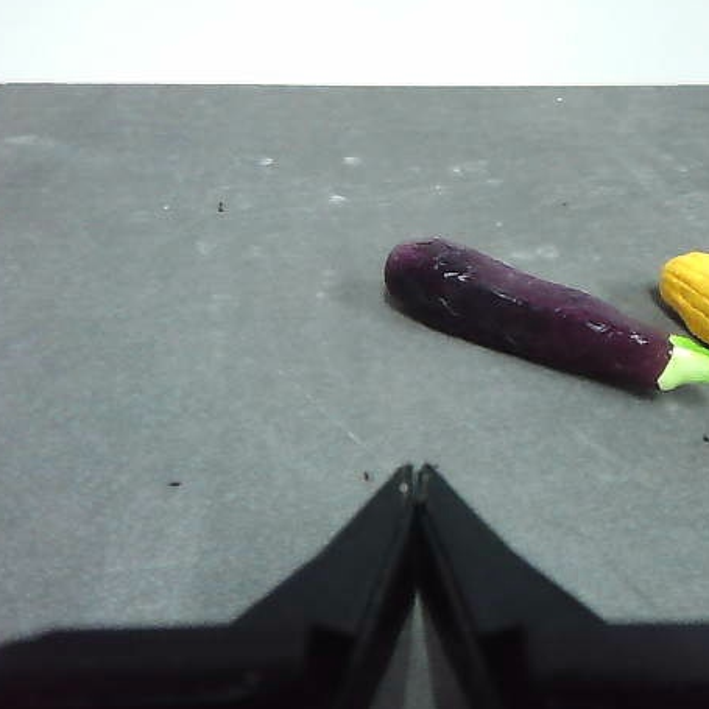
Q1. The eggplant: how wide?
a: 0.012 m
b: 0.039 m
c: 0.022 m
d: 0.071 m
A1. b: 0.039 m

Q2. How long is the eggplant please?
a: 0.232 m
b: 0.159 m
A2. b: 0.159 m

